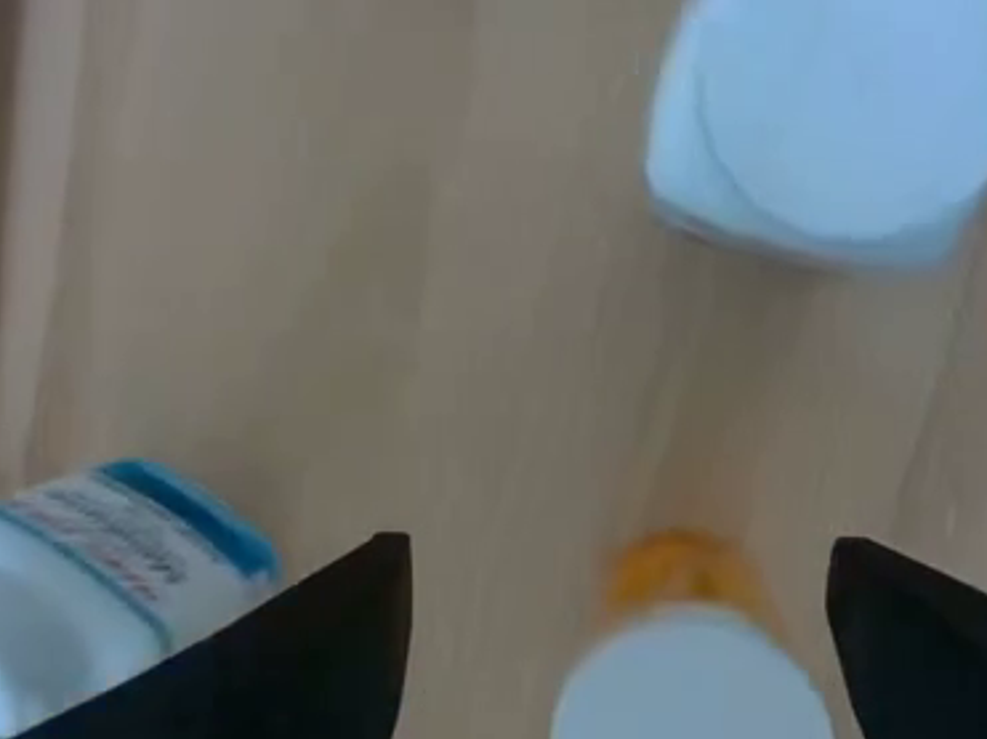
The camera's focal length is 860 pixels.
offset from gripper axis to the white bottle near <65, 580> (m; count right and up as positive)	(-0.098, -0.022)
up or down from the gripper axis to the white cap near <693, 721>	down
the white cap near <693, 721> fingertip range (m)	0.036
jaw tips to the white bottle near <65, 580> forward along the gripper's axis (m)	0.037
